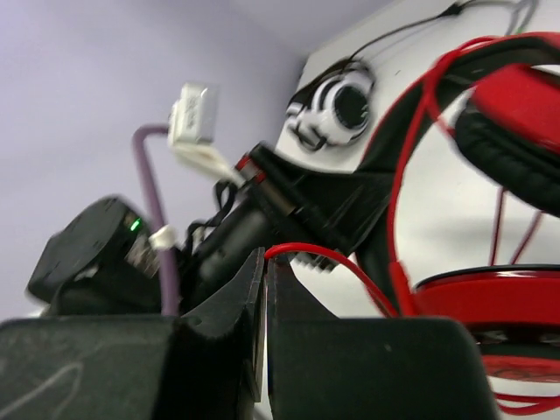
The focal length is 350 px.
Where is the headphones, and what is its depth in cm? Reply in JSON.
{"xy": [329, 111], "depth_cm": 48.2}
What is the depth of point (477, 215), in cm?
33.8
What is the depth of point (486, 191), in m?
0.340
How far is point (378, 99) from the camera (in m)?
0.534
